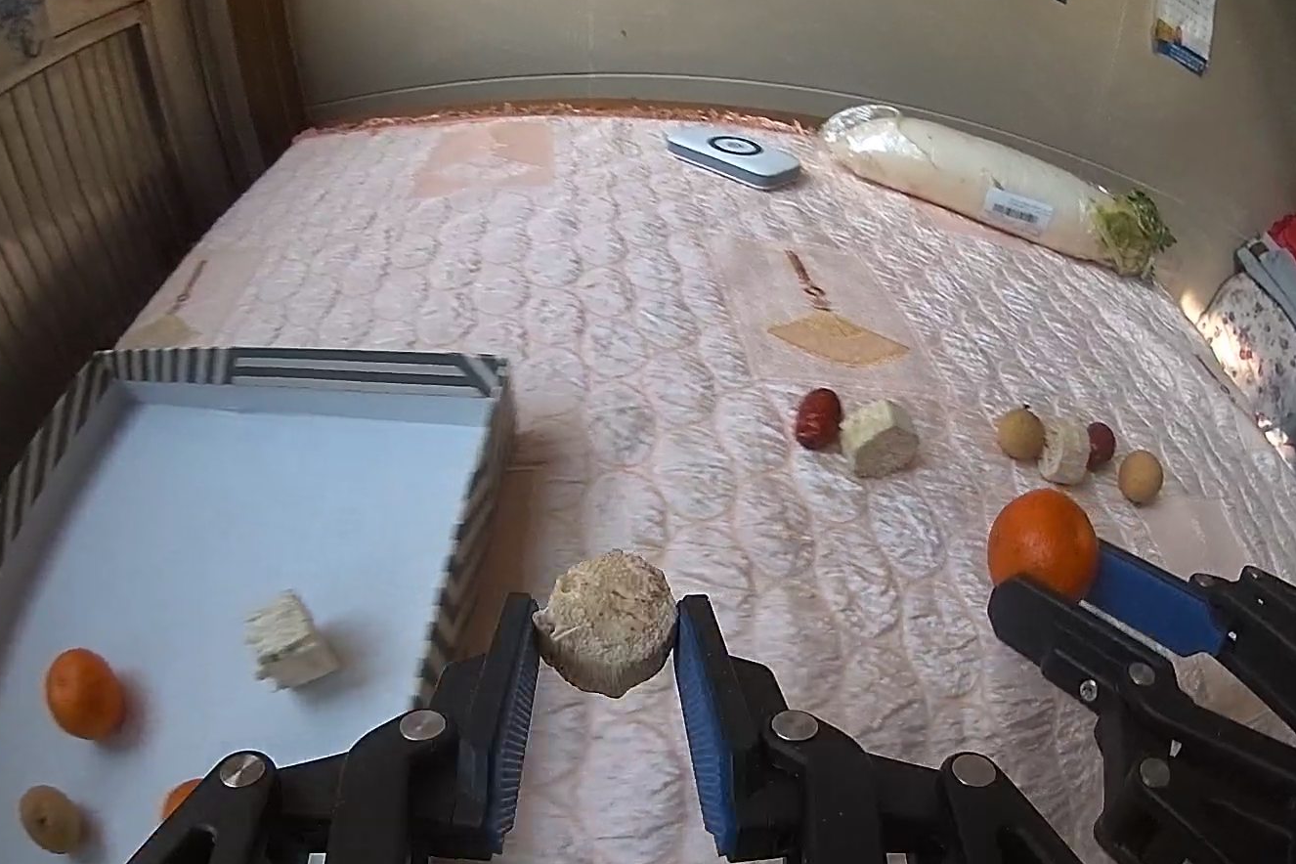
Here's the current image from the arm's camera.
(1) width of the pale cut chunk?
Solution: 1 in
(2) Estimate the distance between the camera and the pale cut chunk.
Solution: 4 in
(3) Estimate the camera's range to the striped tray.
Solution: 7 in
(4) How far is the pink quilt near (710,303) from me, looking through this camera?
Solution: 12 in
